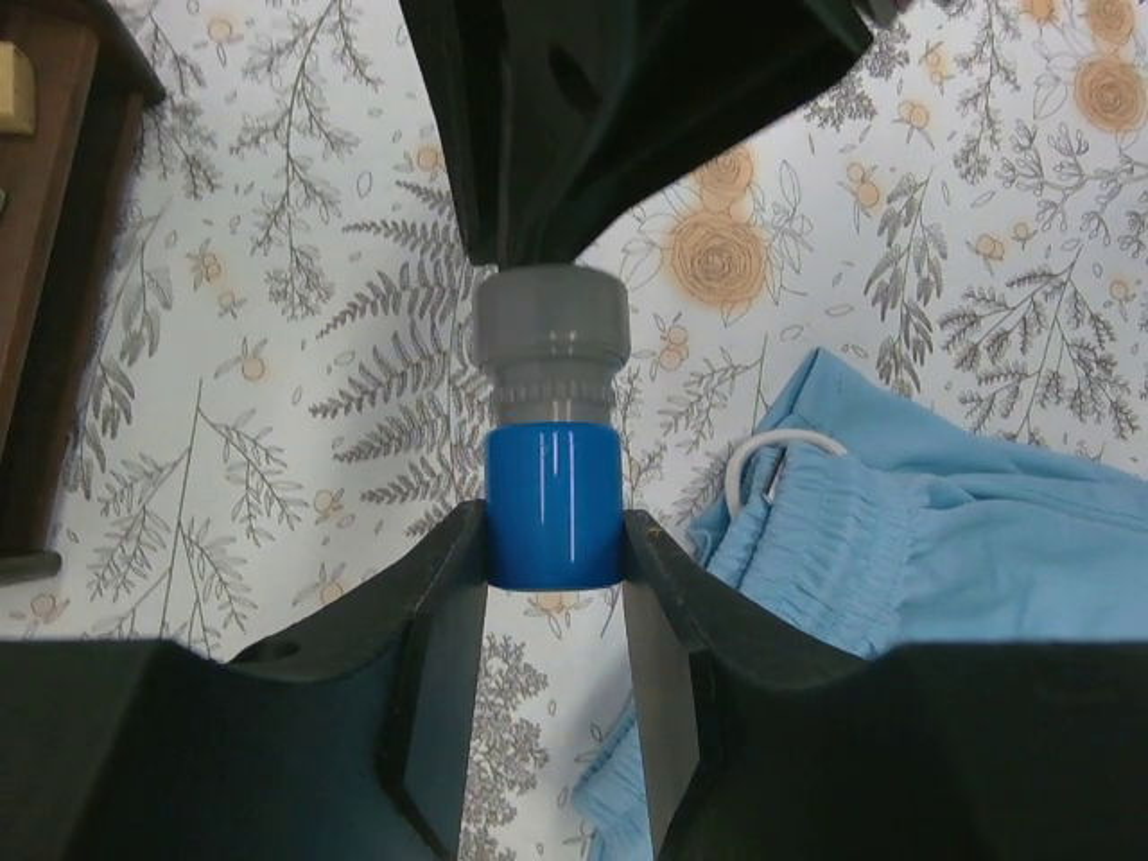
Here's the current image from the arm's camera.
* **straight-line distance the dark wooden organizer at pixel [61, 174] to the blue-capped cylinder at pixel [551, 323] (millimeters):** 187
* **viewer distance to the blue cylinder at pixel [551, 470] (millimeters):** 131
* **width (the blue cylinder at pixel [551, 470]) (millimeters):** 25
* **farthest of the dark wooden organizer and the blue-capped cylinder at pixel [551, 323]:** dark wooden organizer
